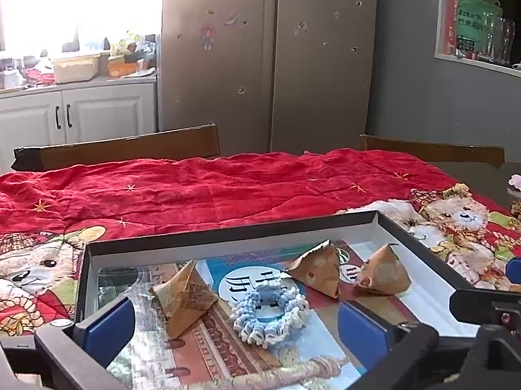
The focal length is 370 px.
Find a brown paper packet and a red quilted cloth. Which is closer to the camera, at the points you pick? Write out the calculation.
Brown paper packet: pixel (184, 298), depth ≈ 26.8 cm
Red quilted cloth: pixel (140, 196), depth ≈ 49.3 cm
Compare the depths: 26.8 < 49.3
Closer to the camera: brown paper packet
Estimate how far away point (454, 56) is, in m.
1.089
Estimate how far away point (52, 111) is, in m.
1.575
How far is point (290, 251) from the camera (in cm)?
38.1
